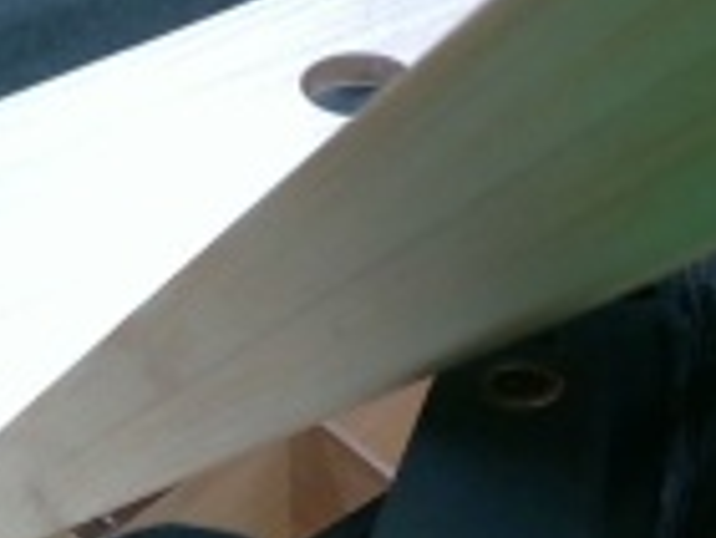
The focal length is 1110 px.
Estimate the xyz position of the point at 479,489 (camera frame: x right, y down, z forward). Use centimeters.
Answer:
(0.7, 1.3, 6.5)

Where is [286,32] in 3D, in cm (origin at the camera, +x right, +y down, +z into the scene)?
(-3.1, -10.8, 50.6)

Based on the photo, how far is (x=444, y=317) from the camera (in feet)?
0.222

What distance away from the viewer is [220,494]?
26.5 cm

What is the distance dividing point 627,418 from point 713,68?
0.039 metres

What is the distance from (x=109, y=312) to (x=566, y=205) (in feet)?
1.097

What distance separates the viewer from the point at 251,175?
16.90 inches

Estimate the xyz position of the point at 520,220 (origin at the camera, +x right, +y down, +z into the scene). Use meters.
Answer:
(0.009, -0.003, 0.058)

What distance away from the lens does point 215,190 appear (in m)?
0.422

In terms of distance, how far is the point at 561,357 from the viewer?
0.077 metres

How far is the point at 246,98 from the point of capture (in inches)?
18.39

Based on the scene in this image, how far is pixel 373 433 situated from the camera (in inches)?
10.47

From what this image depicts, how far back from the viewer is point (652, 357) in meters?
0.079

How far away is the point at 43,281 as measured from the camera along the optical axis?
0.387 meters
